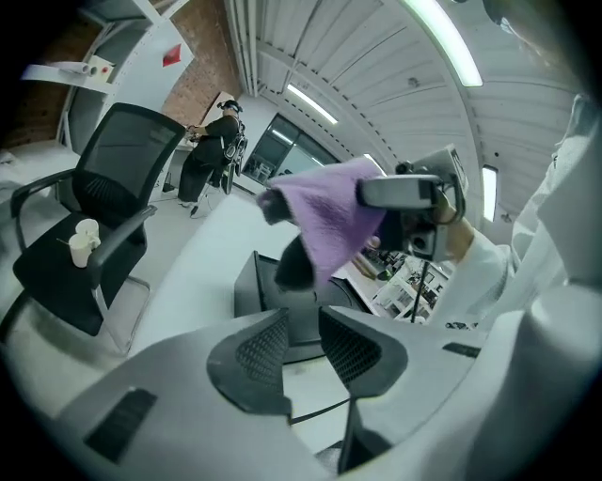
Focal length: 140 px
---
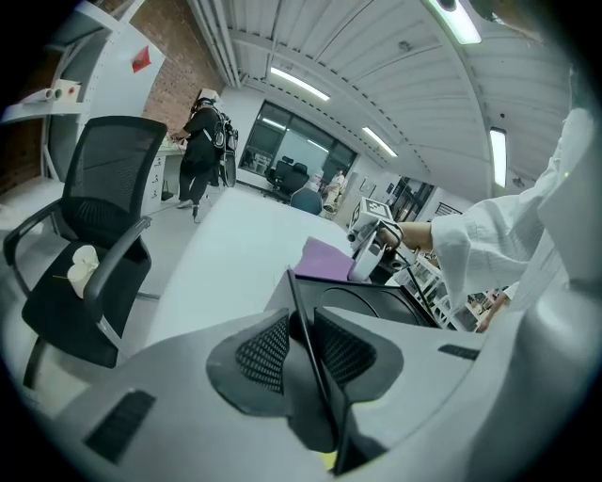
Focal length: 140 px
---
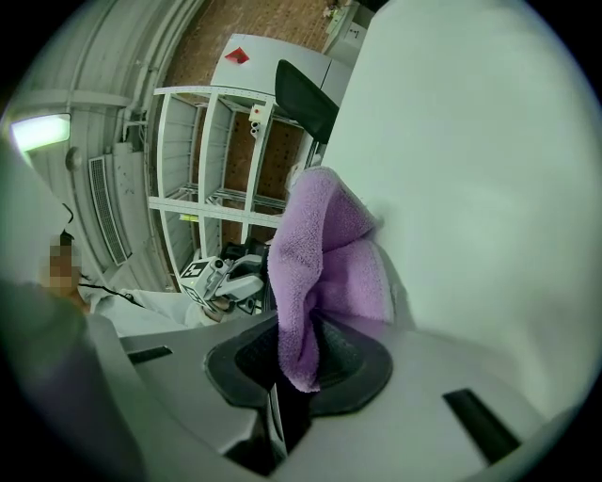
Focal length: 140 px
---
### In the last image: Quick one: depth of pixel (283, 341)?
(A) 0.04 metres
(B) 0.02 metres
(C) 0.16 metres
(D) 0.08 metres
(D) 0.08 metres

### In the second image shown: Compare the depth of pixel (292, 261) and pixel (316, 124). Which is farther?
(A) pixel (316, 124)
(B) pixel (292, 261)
(A) pixel (316, 124)

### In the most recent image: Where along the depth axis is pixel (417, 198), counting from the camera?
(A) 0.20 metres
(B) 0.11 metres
(B) 0.11 metres

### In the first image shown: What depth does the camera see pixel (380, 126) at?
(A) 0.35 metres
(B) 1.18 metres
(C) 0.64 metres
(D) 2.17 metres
(D) 2.17 metres

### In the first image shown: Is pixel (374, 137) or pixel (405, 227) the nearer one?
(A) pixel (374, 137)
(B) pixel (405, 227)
(B) pixel (405, 227)

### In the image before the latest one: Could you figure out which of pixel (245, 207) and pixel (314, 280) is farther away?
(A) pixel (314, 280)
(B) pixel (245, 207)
(B) pixel (245, 207)

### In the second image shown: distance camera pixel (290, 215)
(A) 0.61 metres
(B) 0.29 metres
(A) 0.61 metres

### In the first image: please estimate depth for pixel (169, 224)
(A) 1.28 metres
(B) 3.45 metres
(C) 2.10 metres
(A) 1.28 metres

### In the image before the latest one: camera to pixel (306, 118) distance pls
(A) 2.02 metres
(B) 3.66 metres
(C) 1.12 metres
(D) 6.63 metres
(B) 3.66 metres

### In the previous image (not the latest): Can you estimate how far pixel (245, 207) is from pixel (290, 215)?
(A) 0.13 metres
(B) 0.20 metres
(B) 0.20 metres

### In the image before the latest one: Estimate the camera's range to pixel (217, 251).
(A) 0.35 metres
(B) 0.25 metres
(B) 0.25 metres

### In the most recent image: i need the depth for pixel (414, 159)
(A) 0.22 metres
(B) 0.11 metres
(B) 0.11 metres

